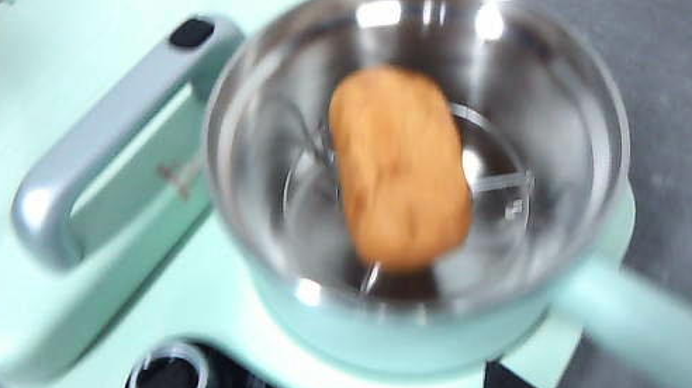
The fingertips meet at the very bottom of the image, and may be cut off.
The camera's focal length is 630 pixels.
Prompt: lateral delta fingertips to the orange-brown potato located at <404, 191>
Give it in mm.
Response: Right 25 mm

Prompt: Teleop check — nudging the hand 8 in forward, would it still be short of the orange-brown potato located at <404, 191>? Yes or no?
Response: No

